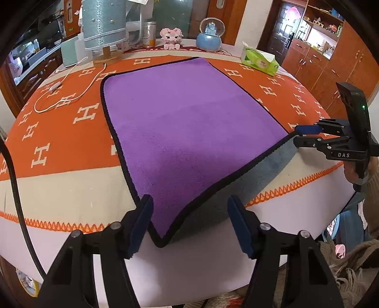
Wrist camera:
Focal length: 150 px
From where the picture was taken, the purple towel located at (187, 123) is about 209 mm away.
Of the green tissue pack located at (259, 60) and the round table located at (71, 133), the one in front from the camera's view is the round table.
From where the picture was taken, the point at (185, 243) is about 132 mm away.
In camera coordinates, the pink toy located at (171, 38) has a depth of 384 mm.
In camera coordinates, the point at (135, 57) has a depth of 352 mm.
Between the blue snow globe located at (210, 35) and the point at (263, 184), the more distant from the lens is the blue snow globe located at (210, 35).
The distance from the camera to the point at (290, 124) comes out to 265 mm.
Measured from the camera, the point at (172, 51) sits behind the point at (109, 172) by 234 mm.
